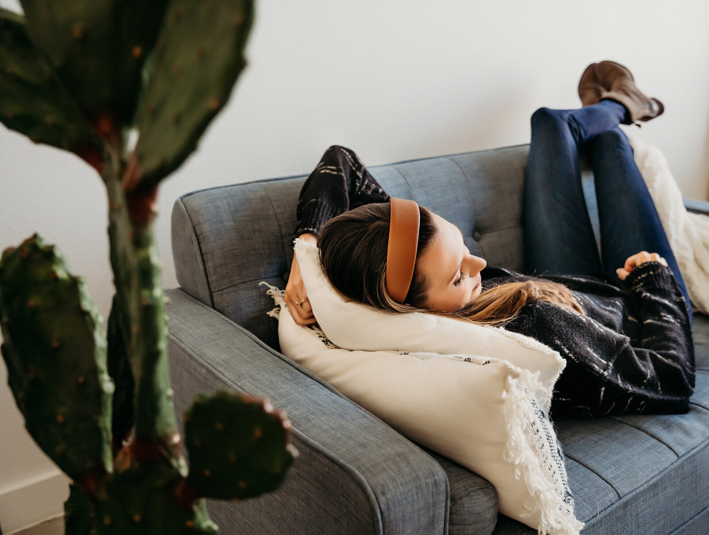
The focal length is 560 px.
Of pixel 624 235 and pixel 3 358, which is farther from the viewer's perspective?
pixel 624 235

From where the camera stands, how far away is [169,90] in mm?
379

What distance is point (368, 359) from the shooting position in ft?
3.16

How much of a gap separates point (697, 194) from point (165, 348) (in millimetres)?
3430

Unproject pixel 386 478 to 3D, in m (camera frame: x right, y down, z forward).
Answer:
(0.04, 0.27, 0.71)

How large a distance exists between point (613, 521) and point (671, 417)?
0.36 m

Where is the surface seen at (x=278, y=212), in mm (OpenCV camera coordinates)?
(-183, -131, 1336)

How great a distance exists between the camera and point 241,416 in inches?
16.9

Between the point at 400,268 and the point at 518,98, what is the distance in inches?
58.1

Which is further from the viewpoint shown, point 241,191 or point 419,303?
point 241,191

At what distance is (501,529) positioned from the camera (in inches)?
34.7

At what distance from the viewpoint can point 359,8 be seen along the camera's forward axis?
169 centimetres

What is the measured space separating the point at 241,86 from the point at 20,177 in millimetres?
600

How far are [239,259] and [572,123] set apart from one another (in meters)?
1.21

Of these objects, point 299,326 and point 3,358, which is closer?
point 3,358

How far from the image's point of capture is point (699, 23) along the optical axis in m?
2.73

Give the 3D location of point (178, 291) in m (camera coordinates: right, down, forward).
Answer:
(-0.43, 0.06, 1.35)

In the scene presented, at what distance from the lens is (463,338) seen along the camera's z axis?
950 mm

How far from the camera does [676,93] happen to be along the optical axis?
9.11 feet

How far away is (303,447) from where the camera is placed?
2.59 feet

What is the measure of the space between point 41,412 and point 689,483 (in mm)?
1138

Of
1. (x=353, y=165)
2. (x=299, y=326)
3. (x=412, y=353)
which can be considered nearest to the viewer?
(x=412, y=353)

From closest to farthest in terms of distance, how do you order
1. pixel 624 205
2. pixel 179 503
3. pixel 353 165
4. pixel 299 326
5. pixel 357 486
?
pixel 179 503 → pixel 357 486 → pixel 299 326 → pixel 353 165 → pixel 624 205
